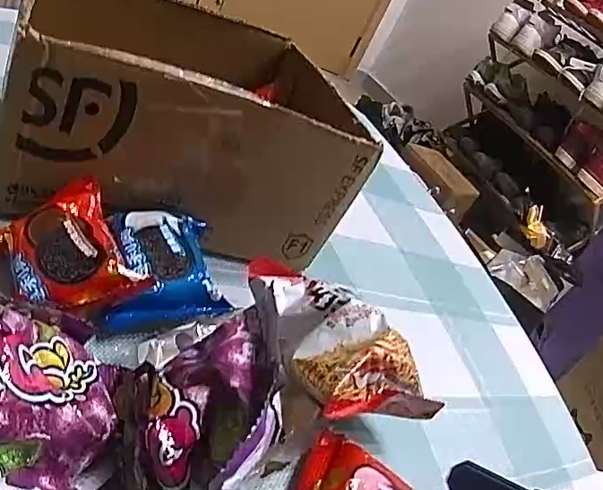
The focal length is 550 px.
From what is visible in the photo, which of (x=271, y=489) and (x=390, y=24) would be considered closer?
(x=271, y=489)

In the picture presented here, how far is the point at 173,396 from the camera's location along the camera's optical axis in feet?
0.576

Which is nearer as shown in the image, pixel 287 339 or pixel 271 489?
pixel 271 489

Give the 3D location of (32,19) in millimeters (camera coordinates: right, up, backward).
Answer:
(-169, 163, -325)

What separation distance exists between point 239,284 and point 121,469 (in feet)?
0.482

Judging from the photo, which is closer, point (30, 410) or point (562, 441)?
point (30, 410)

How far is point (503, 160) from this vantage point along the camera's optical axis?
182.5cm

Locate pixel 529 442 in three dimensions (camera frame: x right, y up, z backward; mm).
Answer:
(171, -128, -355)

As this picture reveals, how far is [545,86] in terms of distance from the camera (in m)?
1.741

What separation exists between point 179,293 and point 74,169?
81 millimetres

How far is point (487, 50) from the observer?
2119 mm

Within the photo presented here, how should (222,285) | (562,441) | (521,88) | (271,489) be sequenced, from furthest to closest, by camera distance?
(521,88) → (562,441) → (222,285) → (271,489)

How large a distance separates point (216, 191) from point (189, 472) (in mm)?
160

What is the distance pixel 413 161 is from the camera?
5.671 ft

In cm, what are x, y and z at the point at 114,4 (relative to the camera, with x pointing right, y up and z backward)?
(-11.6, 17.0, -34.1)

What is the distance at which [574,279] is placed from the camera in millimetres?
1235

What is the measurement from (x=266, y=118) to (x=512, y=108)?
165.1 centimetres

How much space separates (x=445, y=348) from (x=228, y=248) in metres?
0.173

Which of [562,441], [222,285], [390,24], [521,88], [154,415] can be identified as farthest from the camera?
[390,24]

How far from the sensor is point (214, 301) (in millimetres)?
263

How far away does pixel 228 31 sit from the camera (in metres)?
0.382

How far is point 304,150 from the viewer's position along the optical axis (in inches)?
11.29
